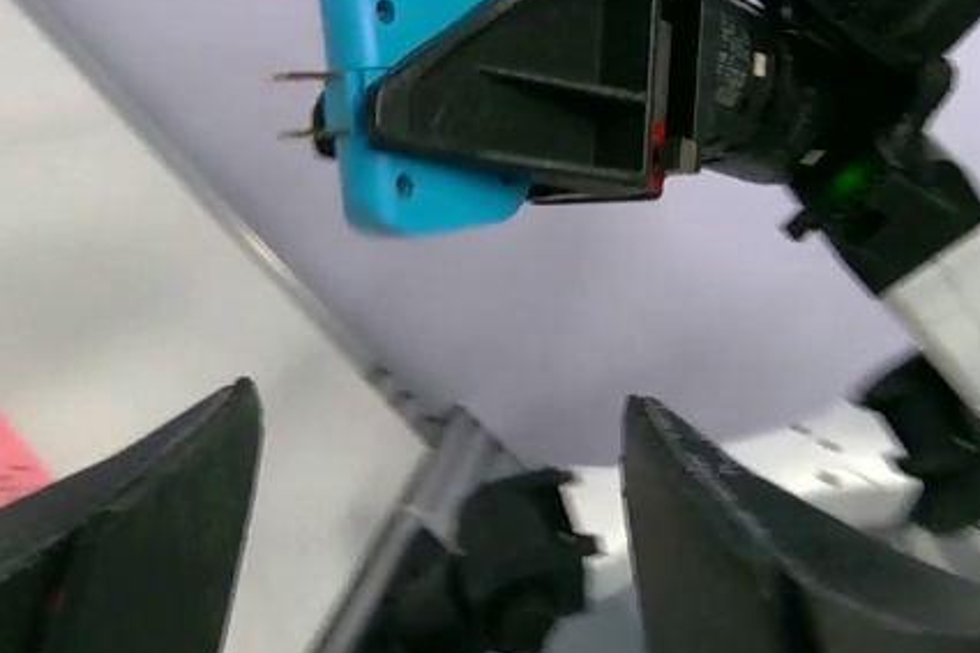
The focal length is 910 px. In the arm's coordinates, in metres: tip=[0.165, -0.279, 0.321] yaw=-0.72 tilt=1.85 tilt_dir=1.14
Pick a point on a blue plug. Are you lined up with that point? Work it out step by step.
Blue plug: pixel (383, 8)
Where the gripper would land, going straight down: below the image
Gap right in the image ~ -0.046 m
Gap up in the image ~ 0.087 m
Image right, in the arm's axes = (cos(yaw), sin(yaw)) = (cos(-0.72), sin(-0.72)) = (0.752, -0.659)
Image up, in the arm's axes = (-sin(yaw), cos(yaw)) = (0.659, 0.752)
Move = gap right * image right + gap up * image up = -0.046 * (0.752, -0.659) + 0.087 * (0.659, 0.752) = (0.023, 0.096) m
Goal = tip + move = (0.165, -0.279) + (0.023, 0.096) = (0.188, -0.183) m
Distance to move = sqrt(0.023**2 + 0.096**2) = 0.099 m
Lined up (within 0.02 m)? 0.099 >= 0.02, so no
